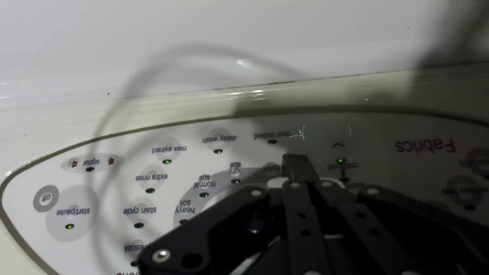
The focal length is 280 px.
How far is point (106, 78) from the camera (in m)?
0.213
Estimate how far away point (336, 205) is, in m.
0.109
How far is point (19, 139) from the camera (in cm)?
21.6
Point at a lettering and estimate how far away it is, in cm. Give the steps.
Pixel: (430, 145)
Endpoints: (396, 147), (454, 145)
Span in the image = √((454 - 396)² + (147 - 145)²) = 58 px
Real span ≈ 3.4 cm
Depth = focal length · real span / span in the image = 280 · 3.4 / 58 = 16.4 cm
